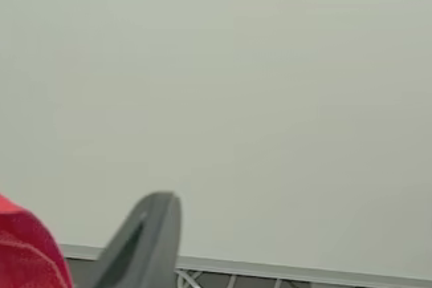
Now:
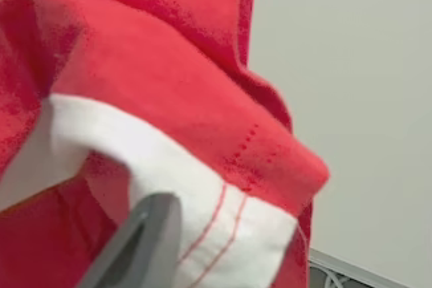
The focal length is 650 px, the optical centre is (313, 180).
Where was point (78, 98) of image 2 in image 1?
moved
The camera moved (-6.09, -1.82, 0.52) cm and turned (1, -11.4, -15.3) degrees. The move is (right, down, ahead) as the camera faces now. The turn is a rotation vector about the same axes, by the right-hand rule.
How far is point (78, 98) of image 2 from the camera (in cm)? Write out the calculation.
Same point in image 1: it moved, so can't triangulate
Depth ≈ 11.2 cm
